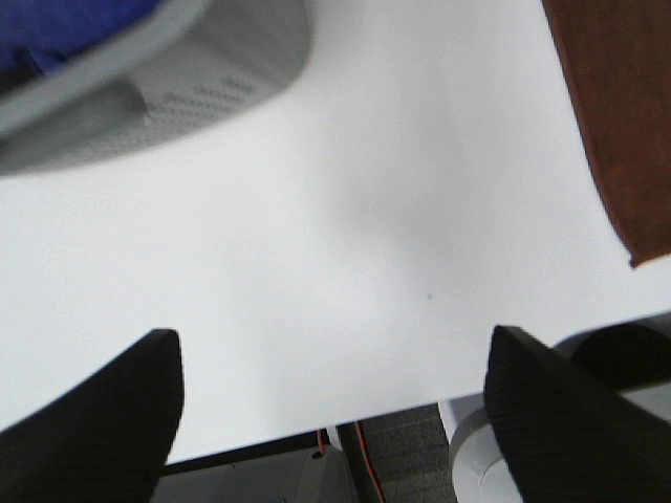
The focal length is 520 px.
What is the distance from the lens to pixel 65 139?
0.186m

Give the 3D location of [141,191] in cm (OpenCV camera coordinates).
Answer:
(-13.0, -2.5, 35.2)

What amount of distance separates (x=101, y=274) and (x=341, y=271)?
16.8cm

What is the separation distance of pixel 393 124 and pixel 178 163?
145 millimetres

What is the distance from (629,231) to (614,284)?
1.32 inches

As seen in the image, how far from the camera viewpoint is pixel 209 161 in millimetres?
344

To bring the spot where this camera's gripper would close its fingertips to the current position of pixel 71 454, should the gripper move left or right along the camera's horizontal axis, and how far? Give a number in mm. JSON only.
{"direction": "left", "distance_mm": 36}

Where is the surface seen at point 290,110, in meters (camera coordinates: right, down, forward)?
(-0.027, -0.076, 0.334)

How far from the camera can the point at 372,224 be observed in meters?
0.333

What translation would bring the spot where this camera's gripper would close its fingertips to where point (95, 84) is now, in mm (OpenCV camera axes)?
(-68, -73, 28)

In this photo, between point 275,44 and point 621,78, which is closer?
point 275,44

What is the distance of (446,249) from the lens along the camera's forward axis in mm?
329

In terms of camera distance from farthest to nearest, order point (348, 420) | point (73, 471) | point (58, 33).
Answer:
1. point (348, 420)
2. point (58, 33)
3. point (73, 471)

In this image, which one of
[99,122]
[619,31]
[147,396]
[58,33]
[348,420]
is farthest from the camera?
[348,420]

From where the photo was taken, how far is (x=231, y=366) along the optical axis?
356mm

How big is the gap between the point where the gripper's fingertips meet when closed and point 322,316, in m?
0.225

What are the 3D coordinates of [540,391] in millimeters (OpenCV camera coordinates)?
(38, 30, 95)

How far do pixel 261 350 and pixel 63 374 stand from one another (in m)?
0.147

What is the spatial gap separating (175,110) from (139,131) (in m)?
0.028

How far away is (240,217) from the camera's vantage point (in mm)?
345

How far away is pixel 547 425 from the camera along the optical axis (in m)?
0.093

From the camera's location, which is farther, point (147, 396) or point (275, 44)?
point (275, 44)

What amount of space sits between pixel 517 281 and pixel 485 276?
1.9 cm

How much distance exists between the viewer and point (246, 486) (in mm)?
1002

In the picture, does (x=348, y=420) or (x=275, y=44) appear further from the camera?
(x=348, y=420)

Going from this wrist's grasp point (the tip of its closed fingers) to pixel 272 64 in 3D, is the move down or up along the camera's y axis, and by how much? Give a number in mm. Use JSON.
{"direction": "up", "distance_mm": 110}

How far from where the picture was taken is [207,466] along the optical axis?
3.682ft
